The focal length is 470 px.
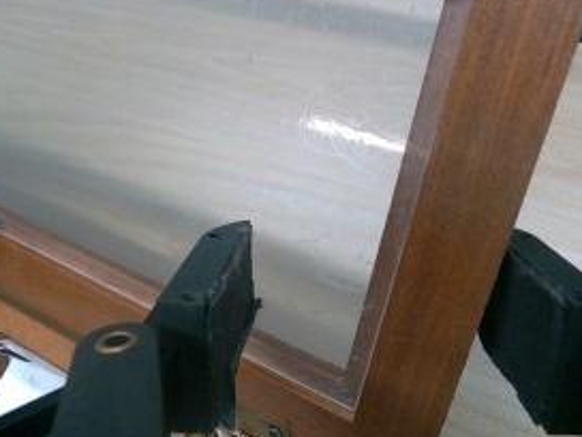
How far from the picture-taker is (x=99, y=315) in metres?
0.13

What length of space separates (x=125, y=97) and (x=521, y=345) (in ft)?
0.82

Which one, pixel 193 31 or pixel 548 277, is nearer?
pixel 548 277

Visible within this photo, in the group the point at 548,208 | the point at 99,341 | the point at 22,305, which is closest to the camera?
the point at 99,341

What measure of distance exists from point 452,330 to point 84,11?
1.105ft

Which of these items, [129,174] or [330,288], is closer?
[330,288]

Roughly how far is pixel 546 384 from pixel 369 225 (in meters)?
0.13

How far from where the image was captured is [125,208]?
8.92 inches

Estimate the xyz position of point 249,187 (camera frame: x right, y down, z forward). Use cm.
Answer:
(-1.9, -1.4, 21.8)

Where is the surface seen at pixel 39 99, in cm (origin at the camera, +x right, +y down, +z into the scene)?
(-14.7, -7.0, 28.4)

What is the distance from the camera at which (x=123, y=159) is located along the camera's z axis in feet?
0.80

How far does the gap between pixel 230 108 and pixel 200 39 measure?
0.211 feet

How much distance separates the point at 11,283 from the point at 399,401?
13.1cm

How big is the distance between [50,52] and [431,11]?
0.778 ft

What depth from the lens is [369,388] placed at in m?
0.09

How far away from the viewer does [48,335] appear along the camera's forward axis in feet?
0.46

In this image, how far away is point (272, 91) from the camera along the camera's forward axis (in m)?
0.25

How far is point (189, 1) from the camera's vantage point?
306 millimetres

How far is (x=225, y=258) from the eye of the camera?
0.09 metres

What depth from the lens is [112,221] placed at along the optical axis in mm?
224

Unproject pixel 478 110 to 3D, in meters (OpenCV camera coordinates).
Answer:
(0.029, -0.017, 0.071)

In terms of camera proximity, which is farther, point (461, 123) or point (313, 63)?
point (313, 63)

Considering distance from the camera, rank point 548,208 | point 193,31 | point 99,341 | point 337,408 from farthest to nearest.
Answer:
point 193,31 → point 548,208 → point 337,408 → point 99,341
